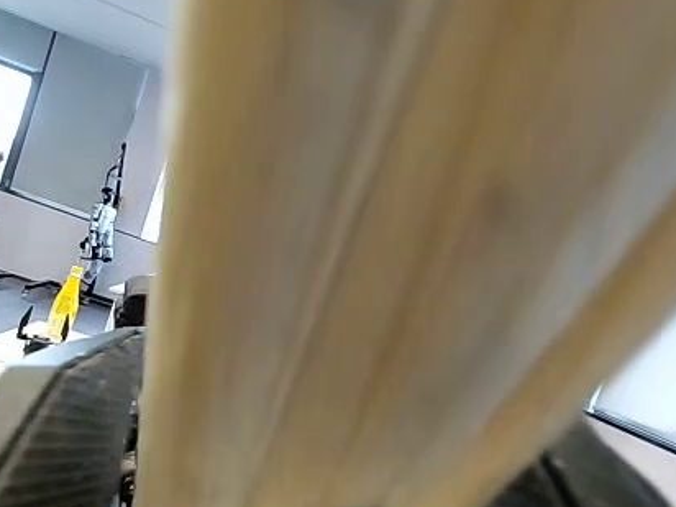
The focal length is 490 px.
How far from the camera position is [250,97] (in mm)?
54

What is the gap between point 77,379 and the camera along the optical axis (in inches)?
2.62

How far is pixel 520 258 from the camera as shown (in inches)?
2.21

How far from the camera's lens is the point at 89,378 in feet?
0.228

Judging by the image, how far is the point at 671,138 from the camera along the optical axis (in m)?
0.052

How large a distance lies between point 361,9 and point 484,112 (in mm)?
15

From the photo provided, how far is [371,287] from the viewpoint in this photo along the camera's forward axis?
59 millimetres

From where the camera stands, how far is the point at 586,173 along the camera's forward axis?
0.176ft

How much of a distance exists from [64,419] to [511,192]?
0.062 meters

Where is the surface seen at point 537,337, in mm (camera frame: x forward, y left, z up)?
(56, -22, -9)

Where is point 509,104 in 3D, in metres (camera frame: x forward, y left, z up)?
(0.051, -0.016, 0.014)

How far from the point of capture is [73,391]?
0.065 metres

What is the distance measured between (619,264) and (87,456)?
7.3 cm

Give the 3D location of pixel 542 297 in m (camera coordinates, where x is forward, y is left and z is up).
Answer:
(0.055, -0.021, -0.005)

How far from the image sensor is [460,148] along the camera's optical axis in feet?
0.173

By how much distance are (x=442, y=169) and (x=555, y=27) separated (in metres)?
0.015
